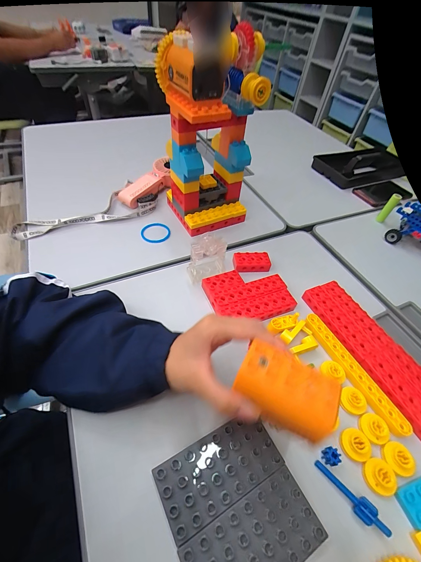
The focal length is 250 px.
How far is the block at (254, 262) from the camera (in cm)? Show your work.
Edge pixels: (233, 262), (270, 261)
True span ≈ 6.8 cm
Apparent span = sqrt((270 - 233)^2 + (262 - 261)^2) = 37 px
Depth = focal length * true span / apparent span = 250 * 6.8 / 37 = 45.9 cm
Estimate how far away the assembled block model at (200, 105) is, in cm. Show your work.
Edge pixels: (183, 30), (202, 234)
True span ≈ 36.1 cm
Apparent span = sqrt((202 - 183)^2 + (234 - 30)^2) = 205 px
Depth = focal length * true span / apparent span = 250 * 36.1 / 205 = 44.0 cm
